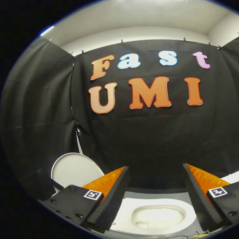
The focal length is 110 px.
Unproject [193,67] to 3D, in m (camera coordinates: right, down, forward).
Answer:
(0.784, -0.727, 0.913)

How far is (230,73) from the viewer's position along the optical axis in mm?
738

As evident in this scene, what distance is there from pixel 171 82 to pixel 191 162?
101.3 centimetres

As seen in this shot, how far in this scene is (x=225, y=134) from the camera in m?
0.753

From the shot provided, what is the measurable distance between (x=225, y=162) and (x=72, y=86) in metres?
2.158

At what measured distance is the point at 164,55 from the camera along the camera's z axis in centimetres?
102.4

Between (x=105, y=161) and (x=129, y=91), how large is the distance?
38.59 inches

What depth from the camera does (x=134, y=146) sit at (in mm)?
1083

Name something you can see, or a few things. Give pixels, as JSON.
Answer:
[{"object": "white round lid", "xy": [74, 170]}, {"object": "white toilet bowl", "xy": [158, 216]}]

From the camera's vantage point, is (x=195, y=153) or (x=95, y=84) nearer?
(x=195, y=153)

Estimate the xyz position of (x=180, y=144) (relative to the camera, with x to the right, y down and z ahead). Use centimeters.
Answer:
(58.4, 29.3, 92.4)

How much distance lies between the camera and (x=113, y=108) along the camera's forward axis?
114.7 centimetres

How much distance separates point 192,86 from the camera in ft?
2.970

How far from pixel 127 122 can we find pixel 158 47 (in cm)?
115.4

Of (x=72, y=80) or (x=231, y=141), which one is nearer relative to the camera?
(x=231, y=141)

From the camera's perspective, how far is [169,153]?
96.1cm

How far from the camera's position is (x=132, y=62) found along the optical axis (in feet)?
3.638
